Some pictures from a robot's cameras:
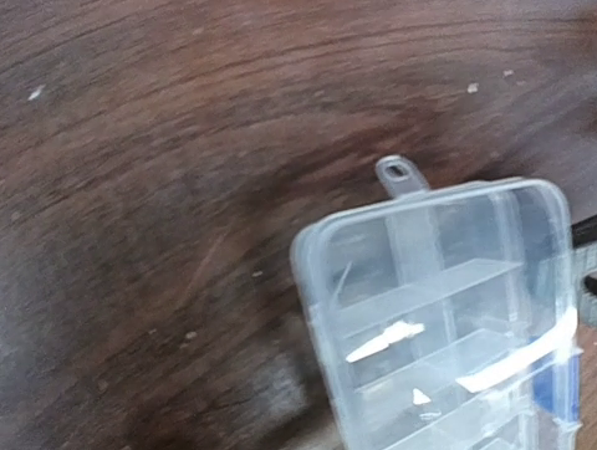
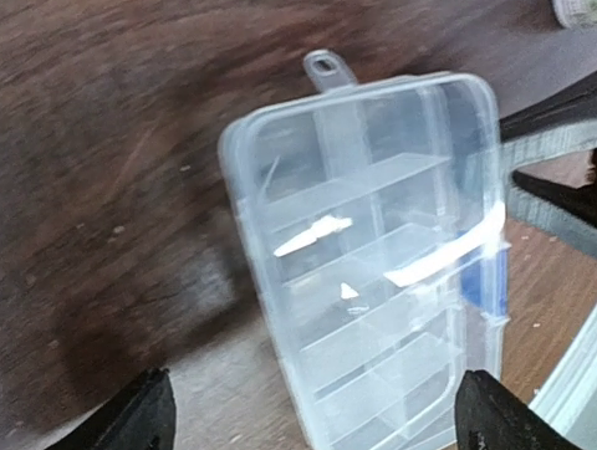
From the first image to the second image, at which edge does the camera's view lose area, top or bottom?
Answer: top
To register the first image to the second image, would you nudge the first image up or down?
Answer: up
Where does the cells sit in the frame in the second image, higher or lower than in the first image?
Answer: higher
